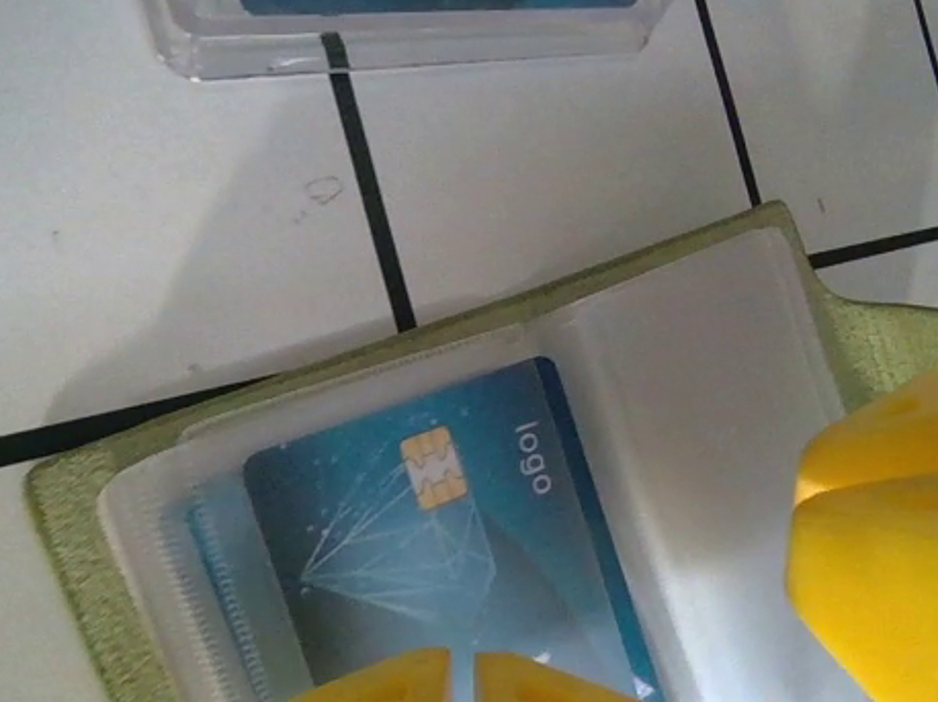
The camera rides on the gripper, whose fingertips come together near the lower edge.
finger alignment to the card holder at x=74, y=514:
5.1 centimetres left, 1.1 centimetres up
finger alignment to the case:
0.8 centimetres left, 6.5 centimetres up
camera depth of the case:
14.4 centimetres
the card holder forward offset from the jaw tips along the gripper's axis:
1.9 centimetres
